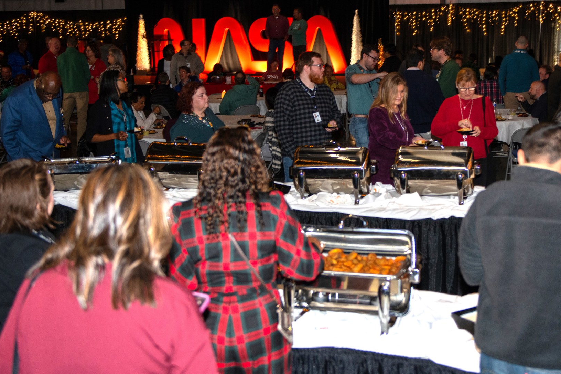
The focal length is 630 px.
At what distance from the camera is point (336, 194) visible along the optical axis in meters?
3.35

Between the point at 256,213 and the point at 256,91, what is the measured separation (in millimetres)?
5420

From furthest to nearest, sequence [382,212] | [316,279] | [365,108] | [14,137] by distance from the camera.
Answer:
[365,108] → [14,137] → [382,212] → [316,279]

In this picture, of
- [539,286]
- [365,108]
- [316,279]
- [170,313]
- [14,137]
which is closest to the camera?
[170,313]

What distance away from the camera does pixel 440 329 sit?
2.06 metres

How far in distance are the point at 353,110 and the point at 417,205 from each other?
1.93 meters

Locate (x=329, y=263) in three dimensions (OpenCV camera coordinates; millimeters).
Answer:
(168, 260, 2148)

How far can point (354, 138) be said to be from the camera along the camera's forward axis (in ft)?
16.0

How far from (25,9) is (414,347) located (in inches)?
581

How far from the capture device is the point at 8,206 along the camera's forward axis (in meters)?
1.54

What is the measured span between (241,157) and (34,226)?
0.55 meters

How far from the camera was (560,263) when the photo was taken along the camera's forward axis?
4.84 feet

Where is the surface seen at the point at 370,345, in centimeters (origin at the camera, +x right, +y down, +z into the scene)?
(29, 51, 201)

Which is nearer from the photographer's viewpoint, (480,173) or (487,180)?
(480,173)

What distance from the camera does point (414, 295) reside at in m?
2.30

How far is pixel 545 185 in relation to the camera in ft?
4.94

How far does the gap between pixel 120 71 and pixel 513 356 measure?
10.7 ft

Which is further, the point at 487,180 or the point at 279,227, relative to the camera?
the point at 487,180

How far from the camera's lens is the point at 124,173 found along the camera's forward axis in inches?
44.7

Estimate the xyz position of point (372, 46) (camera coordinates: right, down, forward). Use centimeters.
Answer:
(77, -117, 525)

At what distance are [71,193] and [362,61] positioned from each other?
2.56 m

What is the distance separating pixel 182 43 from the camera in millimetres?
8823

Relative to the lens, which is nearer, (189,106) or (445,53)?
(189,106)
